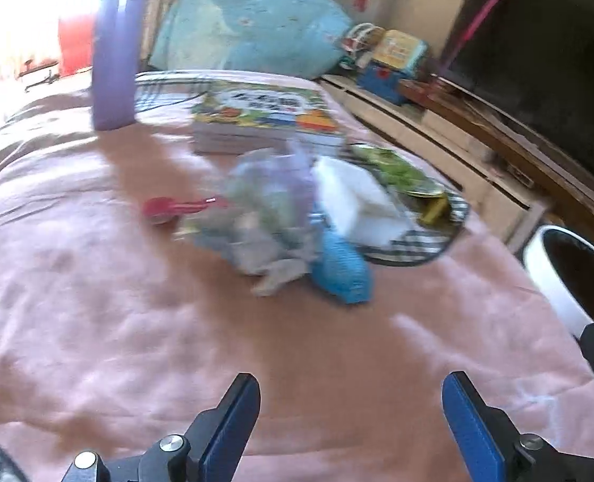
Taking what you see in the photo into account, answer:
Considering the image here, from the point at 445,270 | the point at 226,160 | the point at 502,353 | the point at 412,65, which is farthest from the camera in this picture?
the point at 412,65

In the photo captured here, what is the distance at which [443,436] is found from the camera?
0.140 m

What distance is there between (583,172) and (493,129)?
36.9 centimetres

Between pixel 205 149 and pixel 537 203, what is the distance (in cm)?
104.0

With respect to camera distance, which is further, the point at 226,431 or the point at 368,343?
the point at 368,343

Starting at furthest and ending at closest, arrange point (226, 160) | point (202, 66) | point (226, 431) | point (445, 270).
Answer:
point (202, 66), point (226, 160), point (445, 270), point (226, 431)

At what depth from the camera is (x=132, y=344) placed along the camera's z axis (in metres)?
0.156

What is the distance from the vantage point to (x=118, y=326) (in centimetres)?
16.2

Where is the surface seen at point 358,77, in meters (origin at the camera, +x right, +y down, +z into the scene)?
(0.259, -0.796, 1.416)

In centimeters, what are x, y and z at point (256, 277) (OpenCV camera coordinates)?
(-2.6, 2.3, 20.6)

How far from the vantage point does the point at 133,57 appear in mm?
288

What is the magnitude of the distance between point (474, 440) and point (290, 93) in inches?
17.85

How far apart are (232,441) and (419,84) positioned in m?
1.415

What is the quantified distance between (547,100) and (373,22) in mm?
985

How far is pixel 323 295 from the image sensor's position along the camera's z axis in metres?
0.206

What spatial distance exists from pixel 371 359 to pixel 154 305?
131 mm

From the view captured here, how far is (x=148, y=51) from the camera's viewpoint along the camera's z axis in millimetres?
1665

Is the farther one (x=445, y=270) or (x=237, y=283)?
(x=445, y=270)

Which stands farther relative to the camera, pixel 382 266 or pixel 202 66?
pixel 202 66

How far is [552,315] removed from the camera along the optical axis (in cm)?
21.7

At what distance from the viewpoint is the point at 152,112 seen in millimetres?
385

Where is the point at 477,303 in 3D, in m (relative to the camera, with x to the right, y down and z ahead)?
(0.142, 0.047, 0.225)

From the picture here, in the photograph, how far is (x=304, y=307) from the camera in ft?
0.641
